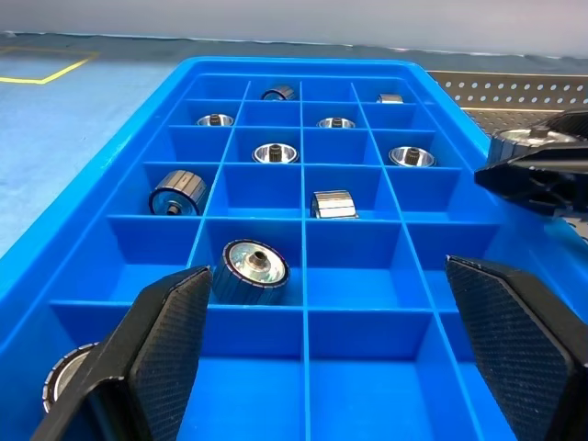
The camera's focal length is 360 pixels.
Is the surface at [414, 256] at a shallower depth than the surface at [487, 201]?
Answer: yes
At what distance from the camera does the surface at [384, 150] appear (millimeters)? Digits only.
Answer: 275
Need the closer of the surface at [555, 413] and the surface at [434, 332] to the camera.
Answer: surface at [555, 413]
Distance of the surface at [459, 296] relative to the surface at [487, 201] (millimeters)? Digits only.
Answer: 119
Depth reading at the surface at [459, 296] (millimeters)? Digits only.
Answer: 99
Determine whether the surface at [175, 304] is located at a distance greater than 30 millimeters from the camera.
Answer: yes
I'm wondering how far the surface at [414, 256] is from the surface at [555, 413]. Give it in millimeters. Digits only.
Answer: 105
